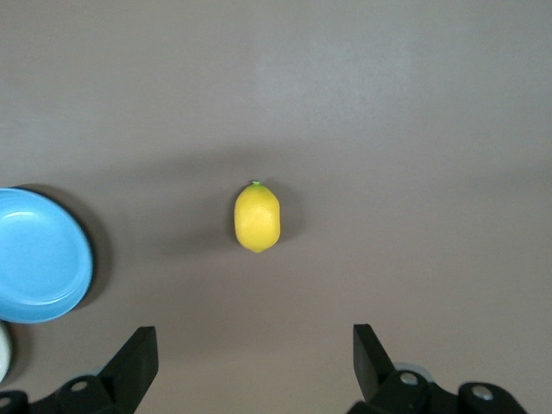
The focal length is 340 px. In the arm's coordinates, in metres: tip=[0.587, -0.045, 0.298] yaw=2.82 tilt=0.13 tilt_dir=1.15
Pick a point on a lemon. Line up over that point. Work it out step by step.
Lemon: at (257, 206)
Going straight down, the gripper lands at: (269, 206)
Gap right in the picture: about -0.015 m
Gap up in the picture: about 0.001 m
Picture right, in the arm's axes = (cos(yaw), sin(yaw)) = (cos(2.82), sin(2.82)) = (-0.949, 0.316)
Picture up, in the arm's axes = (-sin(yaw), cos(yaw)) = (-0.316, -0.949)
Move = gap right * picture right + gap up * picture up = -0.015 * (-0.949, 0.316) + 0.001 * (-0.316, -0.949) = (0.014, -0.006) m
New position = tip + move = (0.587, -0.045) + (0.014, -0.006) = (0.601, -0.051) m
Distance to move = sqrt(0.014^2 + (-0.006)^2) = 0.015 m
Lined up before moving (within 0.02 m)? 0.015 < 0.02, so yes
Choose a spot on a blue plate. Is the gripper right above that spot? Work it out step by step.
Blue plate: at (47, 263)
Going straight down, the gripper lands at: (269, 206)
Gap right in the picture: about -0.322 m
Gap up in the picture: about -0.089 m
Picture right, in the arm's axes = (cos(yaw), sin(yaw)) = (cos(2.82), sin(2.82)) = (-0.949, 0.316)
Picture up, in the arm's axes = (-sin(yaw), cos(yaw)) = (-0.316, -0.949)
Move = gap right * picture right + gap up * picture up = -0.322 * (-0.949, 0.316) + (-0.089) * (-0.316, -0.949) = (0.334, -0.017) m
New position = tip + move = (0.587, -0.045) + (0.334, -0.017) = (0.921, -0.062) m
Distance to move = sqrt(0.334^2 + (-0.017)^2) = 0.334 m
Lined up (within 0.02 m)? 0.334 >= 0.02, so no
